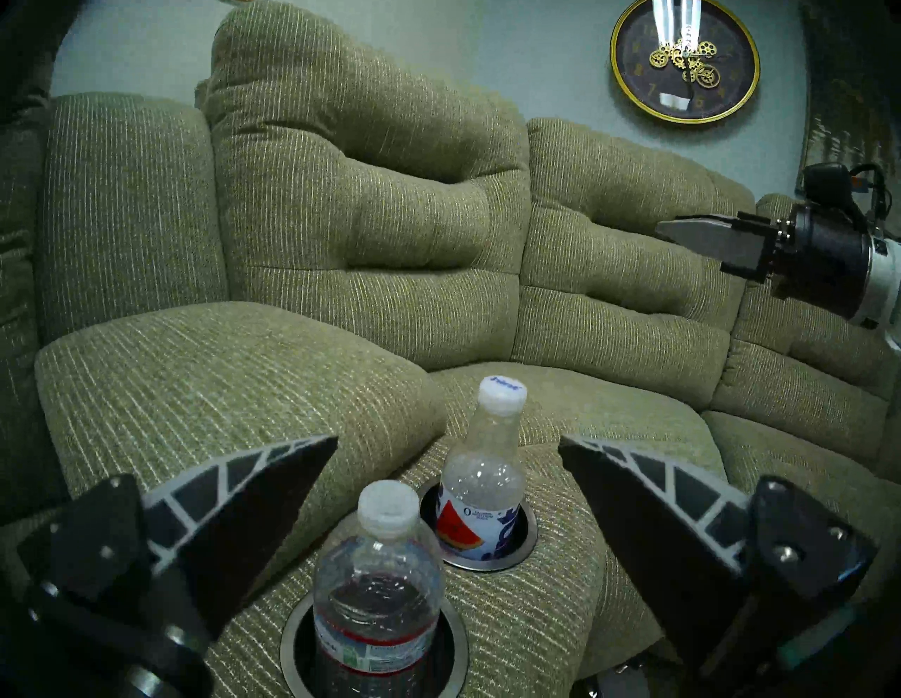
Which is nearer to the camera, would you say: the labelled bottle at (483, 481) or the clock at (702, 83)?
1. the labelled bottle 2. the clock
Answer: 1. the labelled bottle
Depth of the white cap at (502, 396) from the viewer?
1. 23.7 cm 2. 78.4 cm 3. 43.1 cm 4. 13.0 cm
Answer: 1. 23.7 cm
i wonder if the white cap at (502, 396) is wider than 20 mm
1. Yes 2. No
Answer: 1. Yes
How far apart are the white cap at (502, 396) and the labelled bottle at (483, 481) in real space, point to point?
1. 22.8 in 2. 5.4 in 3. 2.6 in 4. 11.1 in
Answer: 3. 2.6 in
